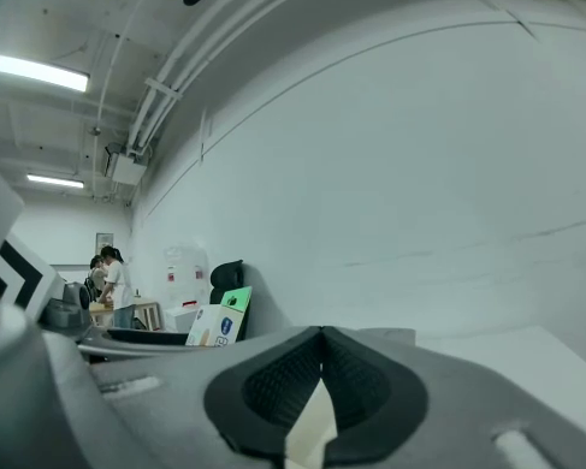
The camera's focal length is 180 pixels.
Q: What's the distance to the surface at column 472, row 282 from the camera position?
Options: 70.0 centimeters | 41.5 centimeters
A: 41.5 centimeters
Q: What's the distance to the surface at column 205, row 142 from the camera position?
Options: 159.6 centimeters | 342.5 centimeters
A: 159.6 centimeters
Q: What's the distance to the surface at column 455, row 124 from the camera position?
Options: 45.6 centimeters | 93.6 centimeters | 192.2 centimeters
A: 45.6 centimeters
